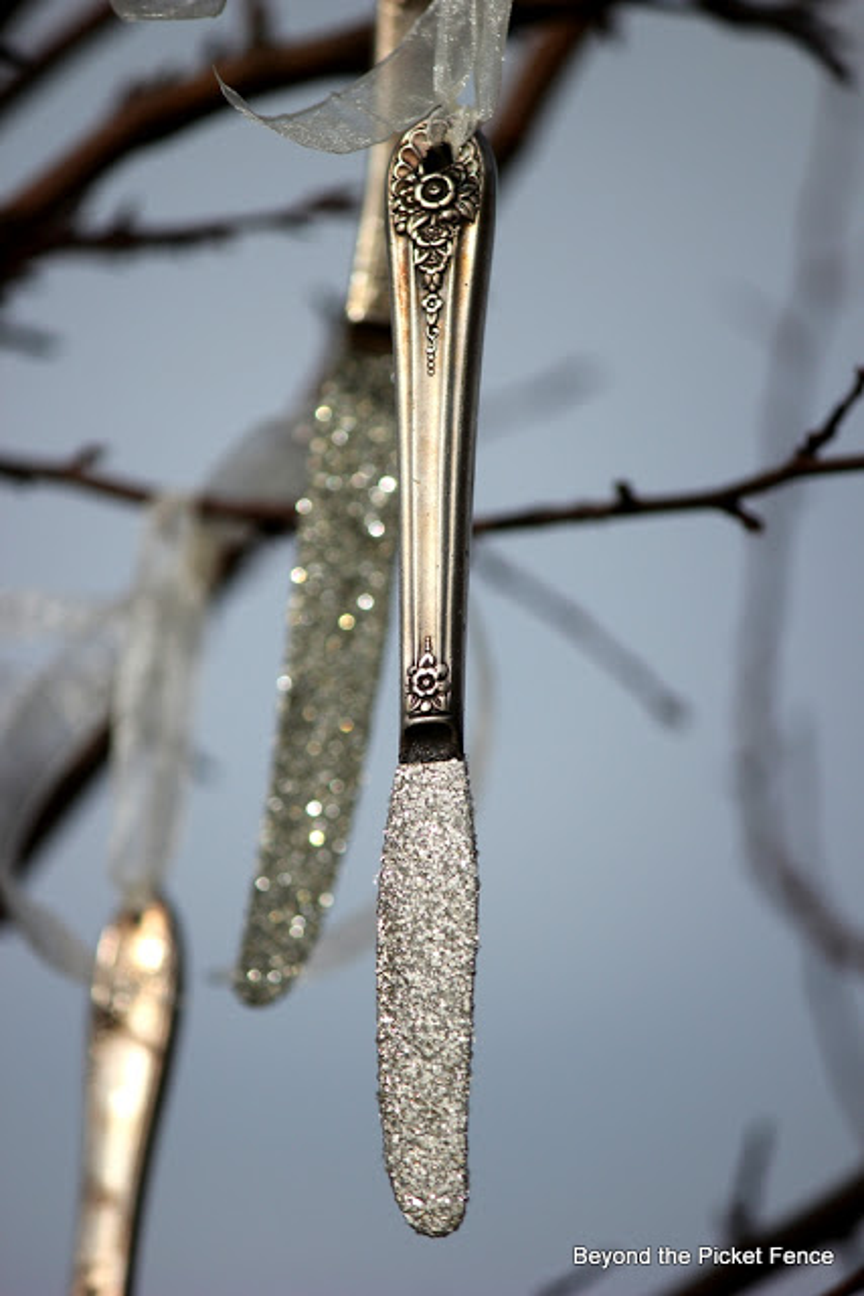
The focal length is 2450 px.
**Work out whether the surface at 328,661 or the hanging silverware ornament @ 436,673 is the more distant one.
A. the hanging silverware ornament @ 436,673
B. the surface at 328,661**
B

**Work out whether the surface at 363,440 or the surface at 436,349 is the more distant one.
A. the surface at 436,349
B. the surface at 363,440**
B

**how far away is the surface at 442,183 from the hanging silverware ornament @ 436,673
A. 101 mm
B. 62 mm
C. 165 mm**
A

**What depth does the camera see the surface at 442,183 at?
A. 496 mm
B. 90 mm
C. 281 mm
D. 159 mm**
A

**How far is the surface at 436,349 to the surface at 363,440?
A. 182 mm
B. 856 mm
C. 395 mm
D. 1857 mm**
A

